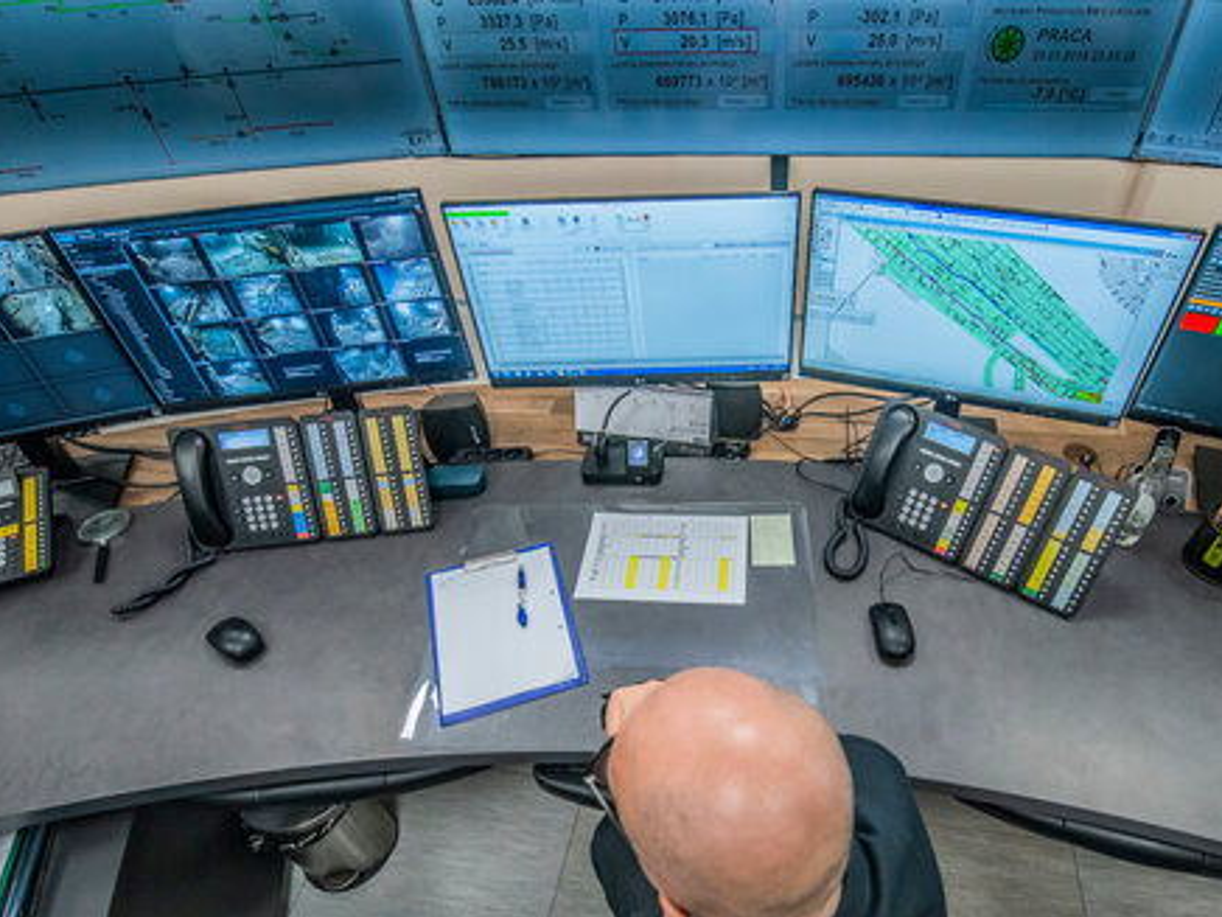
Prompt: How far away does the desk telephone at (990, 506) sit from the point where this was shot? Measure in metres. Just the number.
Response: 1.20

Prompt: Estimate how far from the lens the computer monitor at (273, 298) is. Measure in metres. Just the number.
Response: 1.27

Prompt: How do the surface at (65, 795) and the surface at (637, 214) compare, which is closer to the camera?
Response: surface at (65, 795)

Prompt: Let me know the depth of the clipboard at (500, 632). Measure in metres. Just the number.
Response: 1.17

